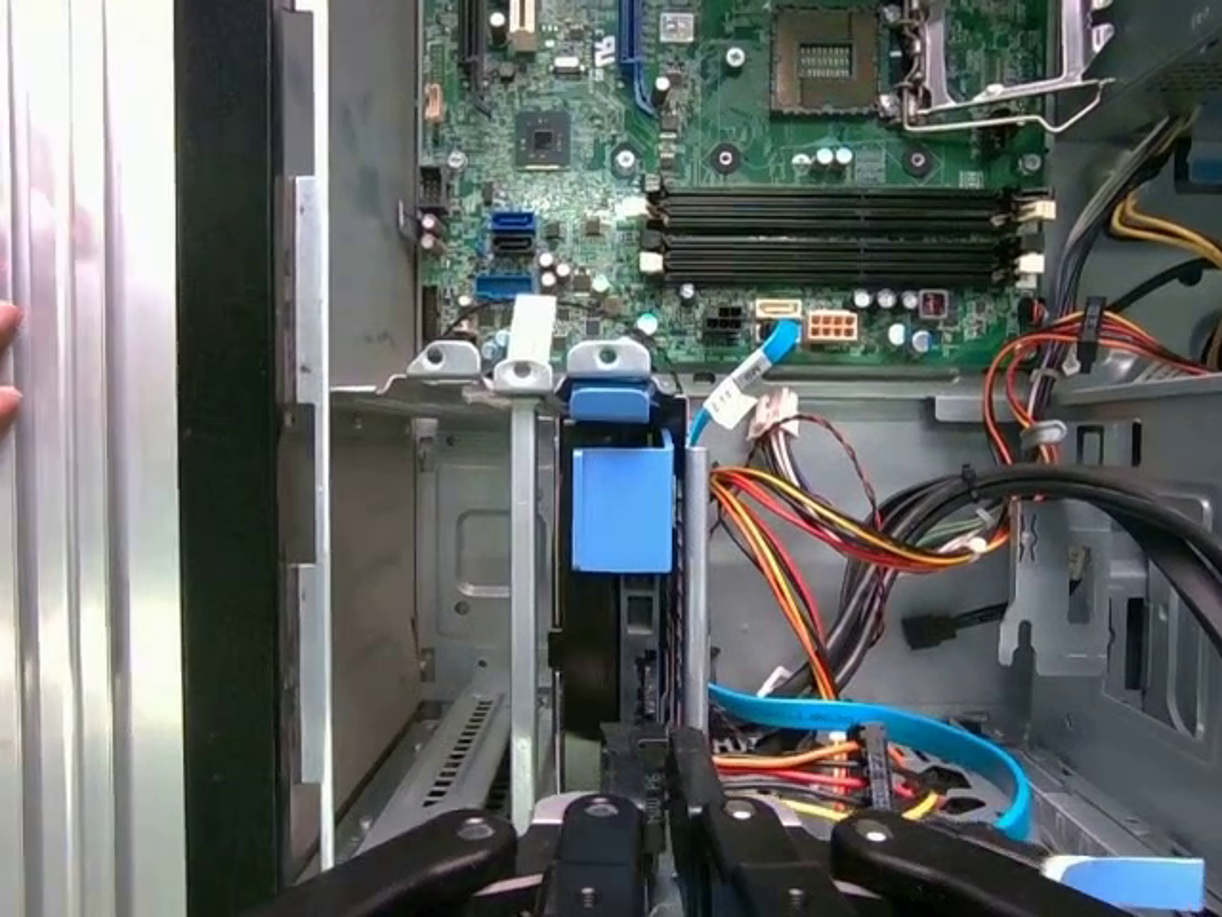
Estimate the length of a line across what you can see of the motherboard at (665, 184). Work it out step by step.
Real span ≈ 24.3 cm
Edges: (419, 184), (1041, 184)
Span in pixels = 1041 − 419 = 622 px
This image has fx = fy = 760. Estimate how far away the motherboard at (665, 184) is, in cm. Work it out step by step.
Depth = focal length × real span ÷ span in pixels = 760 × 24.3 ÷ 622 = 29.7 cm
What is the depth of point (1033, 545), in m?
0.256
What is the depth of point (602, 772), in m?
0.156
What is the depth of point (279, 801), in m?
0.146
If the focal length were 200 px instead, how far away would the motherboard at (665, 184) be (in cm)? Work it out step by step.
Depth = focal length × real span ÷ span in pixels = 200 × 24.3 ÷ 622 = 7.8 cm
